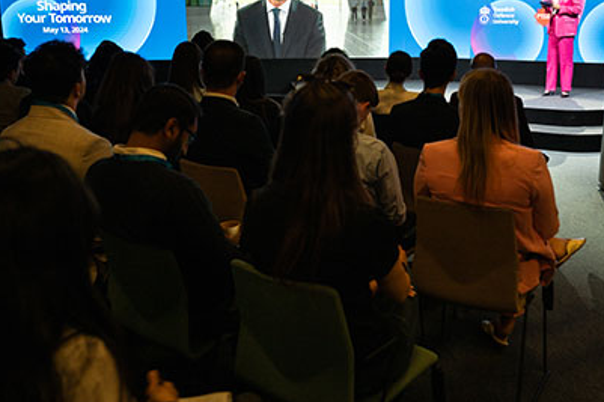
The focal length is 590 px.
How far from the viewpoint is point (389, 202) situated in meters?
2.63

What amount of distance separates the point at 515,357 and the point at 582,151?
476cm

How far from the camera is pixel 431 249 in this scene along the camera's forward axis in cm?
236

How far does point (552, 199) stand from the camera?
2.31 metres

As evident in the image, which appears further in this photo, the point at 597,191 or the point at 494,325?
the point at 597,191

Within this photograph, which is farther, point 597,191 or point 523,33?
point 523,33

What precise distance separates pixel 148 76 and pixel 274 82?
6.67 m

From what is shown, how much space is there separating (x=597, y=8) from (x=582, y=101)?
2.28m

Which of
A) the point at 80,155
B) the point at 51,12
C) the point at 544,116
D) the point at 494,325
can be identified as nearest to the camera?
the point at 80,155

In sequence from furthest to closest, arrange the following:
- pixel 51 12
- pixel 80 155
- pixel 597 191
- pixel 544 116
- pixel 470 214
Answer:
pixel 51 12 → pixel 544 116 → pixel 597 191 → pixel 80 155 → pixel 470 214

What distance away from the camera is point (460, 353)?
2.92 metres

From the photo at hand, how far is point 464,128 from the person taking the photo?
7.62 feet

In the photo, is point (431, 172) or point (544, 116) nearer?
point (431, 172)

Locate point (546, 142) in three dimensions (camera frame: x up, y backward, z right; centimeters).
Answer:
(72, -703, 302)

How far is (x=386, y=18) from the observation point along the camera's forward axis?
10045 mm

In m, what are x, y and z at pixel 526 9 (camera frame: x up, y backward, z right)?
(3.26, -9.55, 3.82)

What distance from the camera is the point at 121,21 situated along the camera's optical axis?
9.24 metres

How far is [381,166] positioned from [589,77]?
8.77 m

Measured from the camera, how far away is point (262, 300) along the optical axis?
1658 mm

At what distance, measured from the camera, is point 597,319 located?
317cm

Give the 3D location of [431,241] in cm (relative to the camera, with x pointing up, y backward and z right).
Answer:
(-16, -234, 52)

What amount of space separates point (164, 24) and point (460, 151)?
26.2 ft

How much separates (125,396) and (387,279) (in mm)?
984
